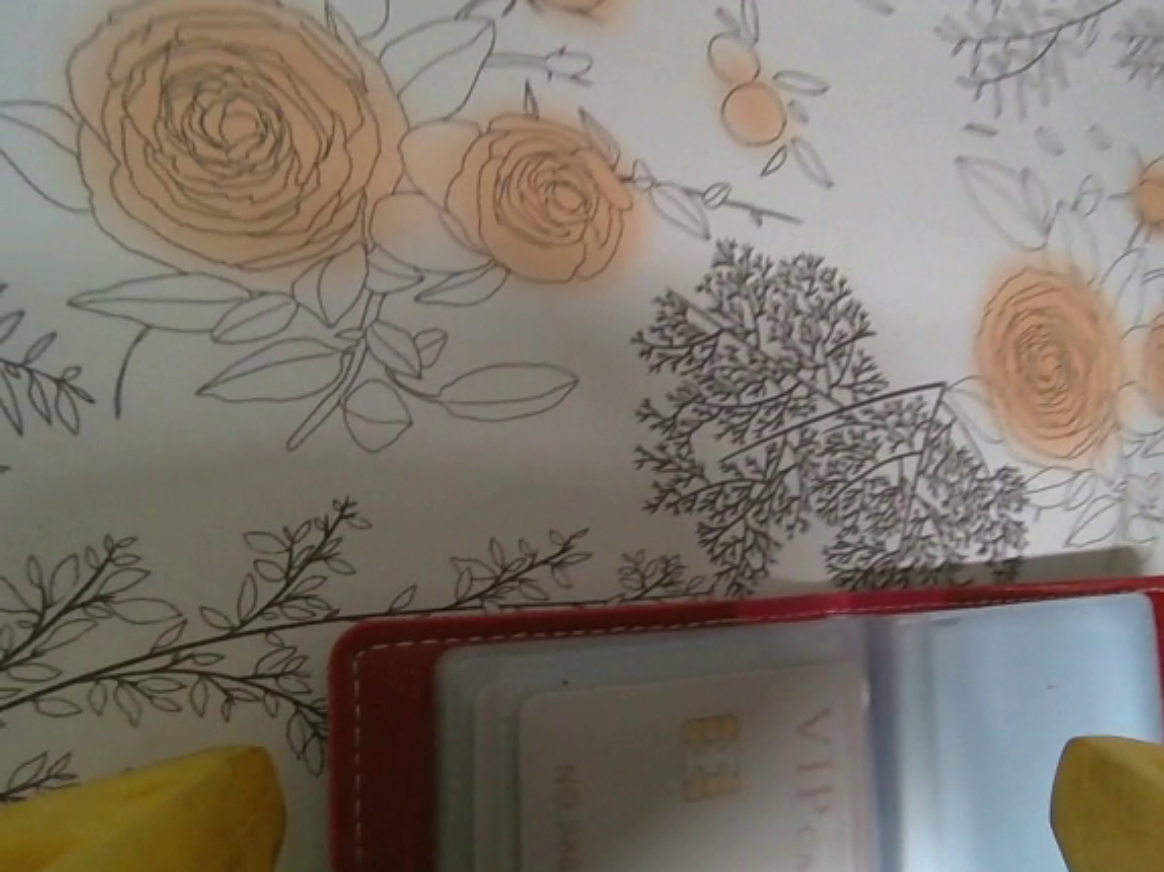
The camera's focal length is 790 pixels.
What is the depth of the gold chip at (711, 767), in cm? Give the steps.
True span ≈ 1.1 cm
Edges: (710, 717), (713, 798)
Span in the image = √((713 − 710)² + (798 − 717)²) = 81 px
Distance = focal length × true span ÷ span in the image = 790 × 1.1 ÷ 81 = 10.7 cm
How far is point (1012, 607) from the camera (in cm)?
14.0
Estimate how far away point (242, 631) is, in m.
0.100
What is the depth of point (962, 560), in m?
0.146
